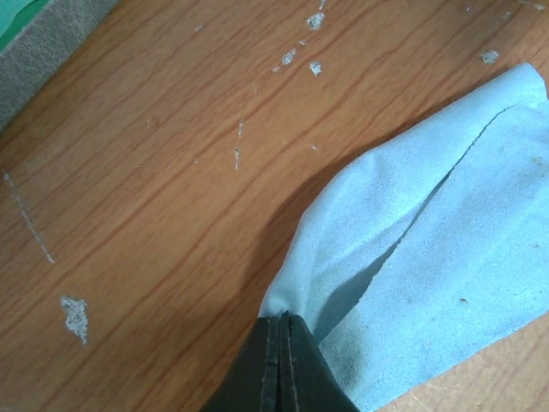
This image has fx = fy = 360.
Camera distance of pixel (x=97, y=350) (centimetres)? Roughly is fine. 9 centimetres
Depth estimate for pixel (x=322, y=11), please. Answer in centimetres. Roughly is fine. 12 centimetres
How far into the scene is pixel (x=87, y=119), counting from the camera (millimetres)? 105 millimetres
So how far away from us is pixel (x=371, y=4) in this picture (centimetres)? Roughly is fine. 12 centimetres
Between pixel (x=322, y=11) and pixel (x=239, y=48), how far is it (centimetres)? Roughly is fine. 3 centimetres
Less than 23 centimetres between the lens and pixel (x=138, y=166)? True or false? True
